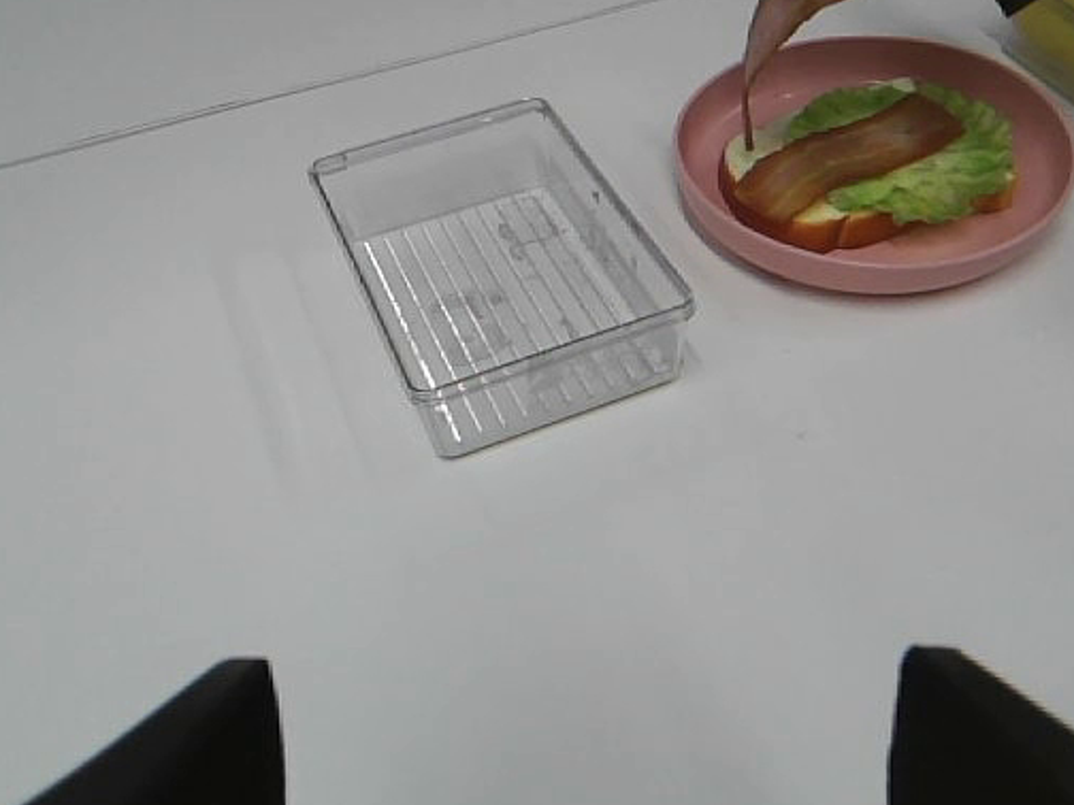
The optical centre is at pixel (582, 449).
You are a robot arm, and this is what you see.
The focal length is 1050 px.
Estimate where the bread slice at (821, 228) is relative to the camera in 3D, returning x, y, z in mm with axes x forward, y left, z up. (533, -121, 112)
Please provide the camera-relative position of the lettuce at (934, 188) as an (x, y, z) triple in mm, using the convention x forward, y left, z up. (539, -180, 133)
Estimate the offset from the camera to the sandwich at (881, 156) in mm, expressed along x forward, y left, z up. (546, -155, 151)
